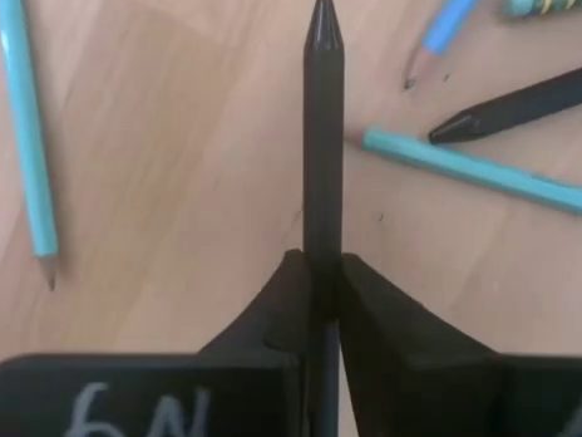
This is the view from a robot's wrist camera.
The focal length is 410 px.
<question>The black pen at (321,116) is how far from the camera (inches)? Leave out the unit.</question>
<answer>3.6</answer>
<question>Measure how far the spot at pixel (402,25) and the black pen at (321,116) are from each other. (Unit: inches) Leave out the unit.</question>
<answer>1.9</answer>
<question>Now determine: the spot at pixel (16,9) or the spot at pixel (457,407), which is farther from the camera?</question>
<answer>spot at pixel (16,9)</answer>
